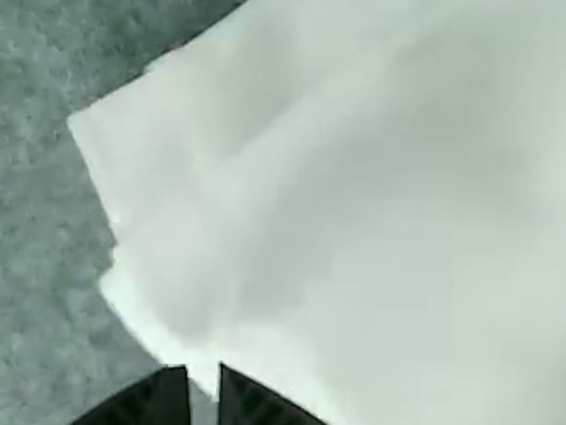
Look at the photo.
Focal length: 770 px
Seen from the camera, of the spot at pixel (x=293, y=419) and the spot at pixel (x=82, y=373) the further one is the spot at pixel (x=82, y=373).
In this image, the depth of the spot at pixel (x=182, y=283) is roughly 6.9 inches.
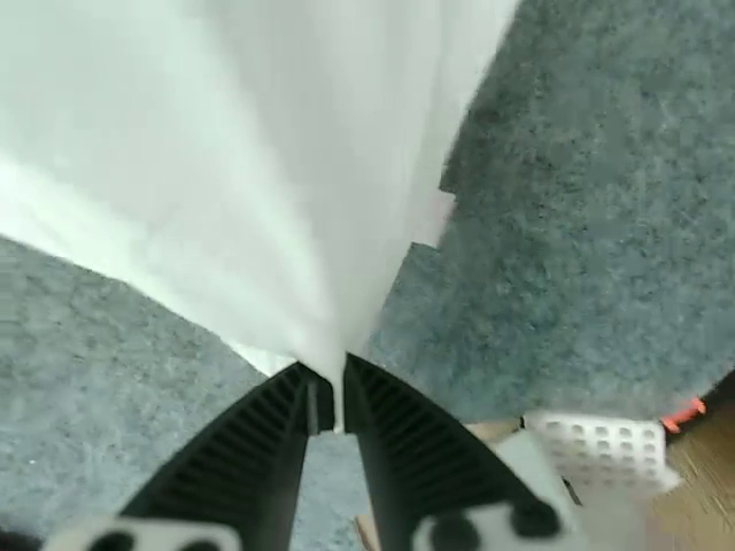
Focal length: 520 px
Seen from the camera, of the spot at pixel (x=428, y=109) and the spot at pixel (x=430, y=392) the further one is the spot at pixel (x=430, y=392).
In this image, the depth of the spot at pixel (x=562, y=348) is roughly 7.6 inches.
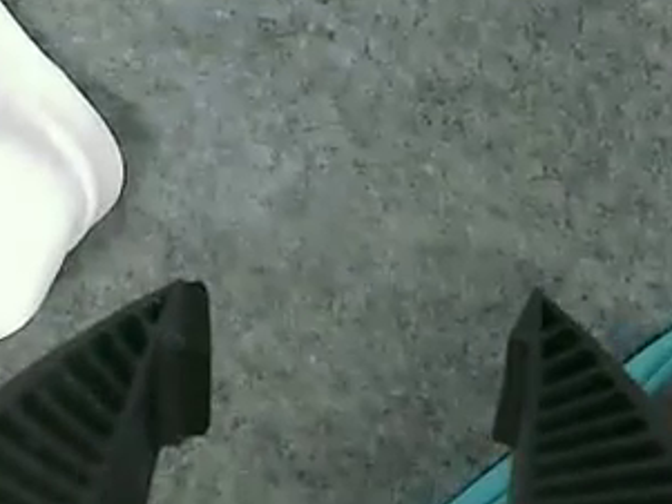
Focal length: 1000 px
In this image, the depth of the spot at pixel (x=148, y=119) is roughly 11.4 inches.
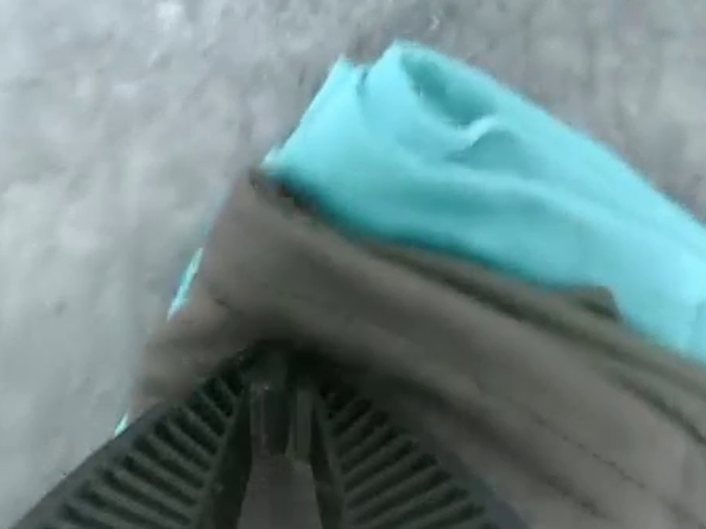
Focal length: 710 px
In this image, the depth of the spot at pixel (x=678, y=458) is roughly 5.3 inches.
